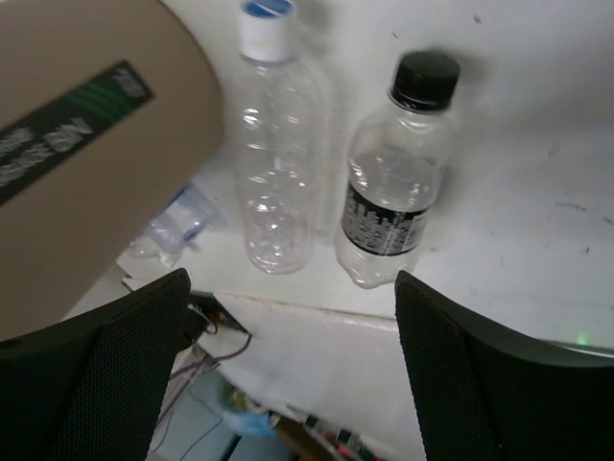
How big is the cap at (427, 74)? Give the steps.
Physical size ≈ 2.8 cm
Edges: (417, 109), (434, 52)
Size in pixels = sqrt((434 - 417)^2 + (109 - 52)^2) = 59 px
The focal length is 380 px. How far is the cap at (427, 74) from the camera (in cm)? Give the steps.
Depth = focal length * physical size / size in pixels = 380 * 2.8 / 59 = 18.0 cm
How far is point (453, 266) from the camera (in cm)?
30.2
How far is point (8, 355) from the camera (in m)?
0.067
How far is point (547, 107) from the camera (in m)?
0.185
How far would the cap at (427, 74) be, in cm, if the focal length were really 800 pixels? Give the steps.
Depth = focal length * physical size / size in pixels = 800 * 2.8 / 59 = 38.0 cm
